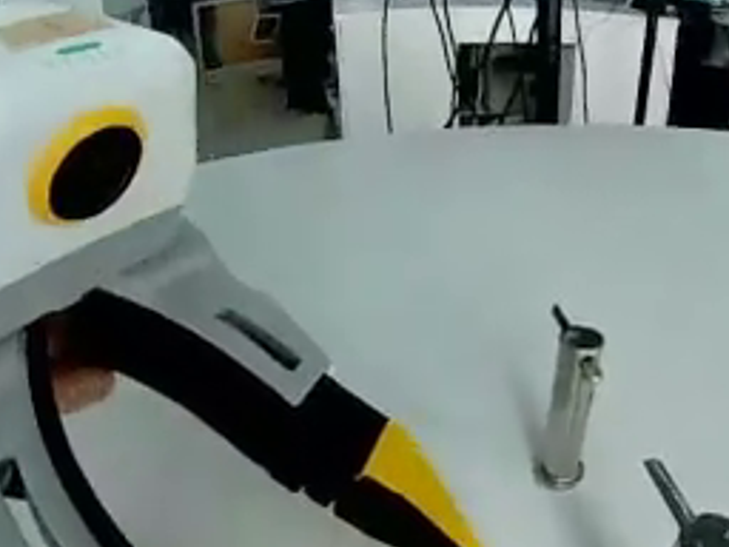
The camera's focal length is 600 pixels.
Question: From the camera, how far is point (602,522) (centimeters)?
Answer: roughly 18.1 centimeters

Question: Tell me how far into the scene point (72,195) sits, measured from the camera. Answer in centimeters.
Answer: roughly 10.8 centimeters

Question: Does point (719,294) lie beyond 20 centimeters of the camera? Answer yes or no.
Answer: yes

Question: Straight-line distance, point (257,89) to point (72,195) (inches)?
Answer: roughly 175.0 inches

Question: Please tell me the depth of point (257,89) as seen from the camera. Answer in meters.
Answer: roughly 4.276 meters

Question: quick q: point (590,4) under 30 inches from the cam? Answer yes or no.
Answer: no

